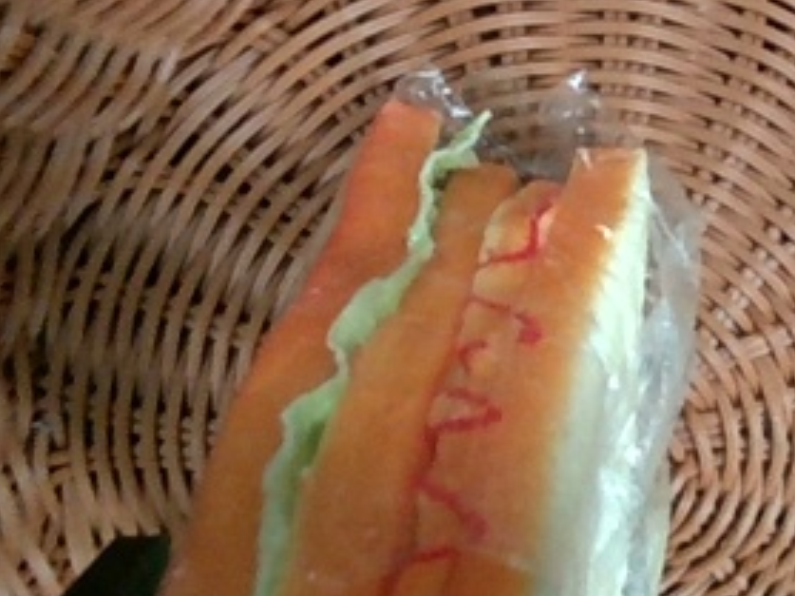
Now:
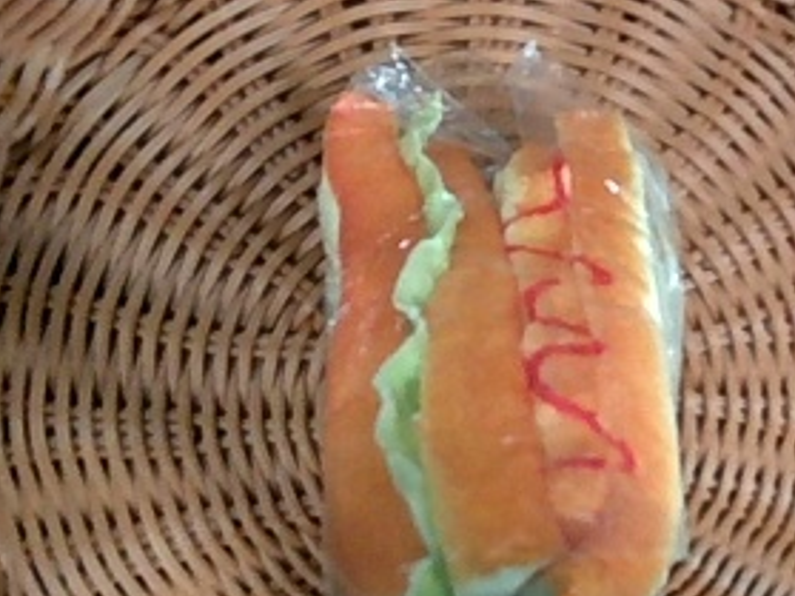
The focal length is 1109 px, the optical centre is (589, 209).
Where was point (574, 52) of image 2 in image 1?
[710, 80]
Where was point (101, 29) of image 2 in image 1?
[218, 22]
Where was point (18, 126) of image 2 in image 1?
[125, 118]
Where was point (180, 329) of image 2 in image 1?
hidden
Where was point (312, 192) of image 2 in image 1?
hidden
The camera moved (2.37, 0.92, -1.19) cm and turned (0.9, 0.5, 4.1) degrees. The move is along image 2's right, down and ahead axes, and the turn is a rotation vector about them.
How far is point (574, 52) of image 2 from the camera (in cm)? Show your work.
Same point in image 1: (710, 80)
Lens distortion: small
Without the rotation = (710, 80) rotated by (-0.9, -0.5, -4.1) degrees = (691, 90)
Shift in x = 691 - 574 = 117 px
Pixels from centre = 691 - 589 = 102 px
Depth = (focal length * move right - pixels from centre * move ahead) / shift = (1109 * 2.37 - 102 * (-1.19)) / 117 = (2628.33 - (-121.38)) / 117 = 2749.71 / 117 = 23.5 cm
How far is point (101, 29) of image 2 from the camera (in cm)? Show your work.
Same point in image 1: (218, 22)
Lens distortion: small
Without the rotation = (218, 22) rotated by (-0.9, -0.5, -4.1) degrees = (196, 67)
Shift in x = 196 - 101 = 95 px
Pixels from centre = 196 - 589 = -393 px
Depth = (focal length * move right - pixels from centre * move ahead) / shift = (1109 * 2.37 - (-393) * (-1.19)) / 95 = (2628.33 - 467.67) / 95 = 2160.66 / 95 = 22.7 cm
